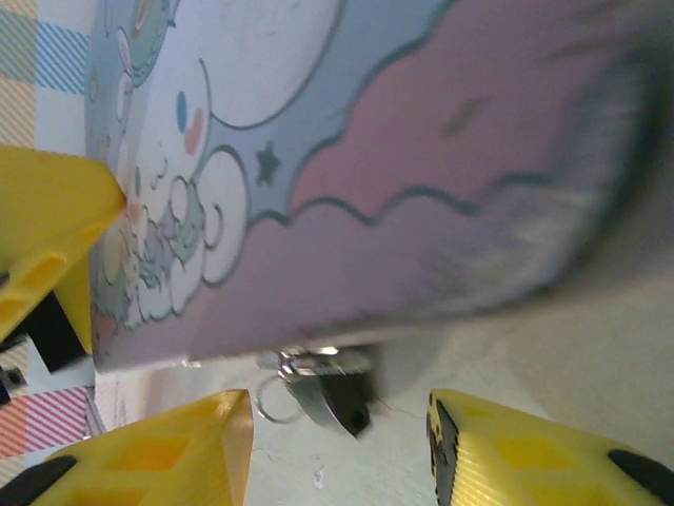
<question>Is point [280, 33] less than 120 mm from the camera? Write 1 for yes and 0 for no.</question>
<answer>1</answer>
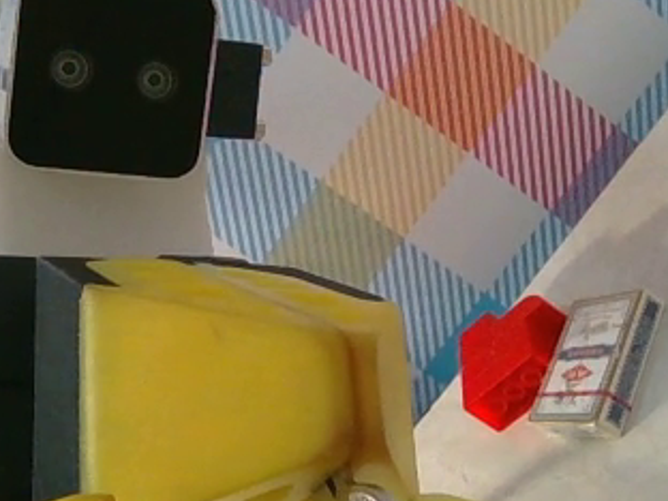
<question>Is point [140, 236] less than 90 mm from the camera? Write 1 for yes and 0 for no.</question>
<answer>0</answer>
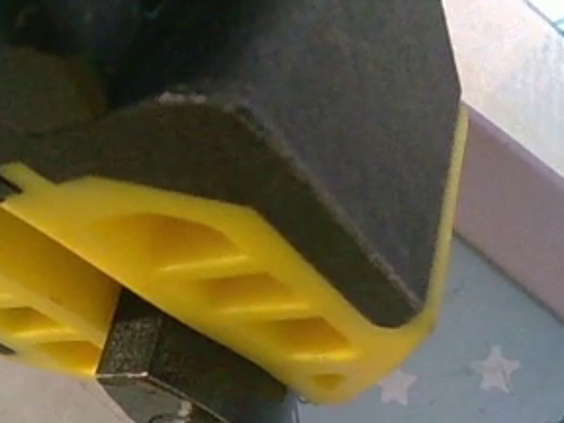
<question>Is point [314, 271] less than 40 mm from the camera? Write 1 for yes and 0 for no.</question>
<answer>0</answer>
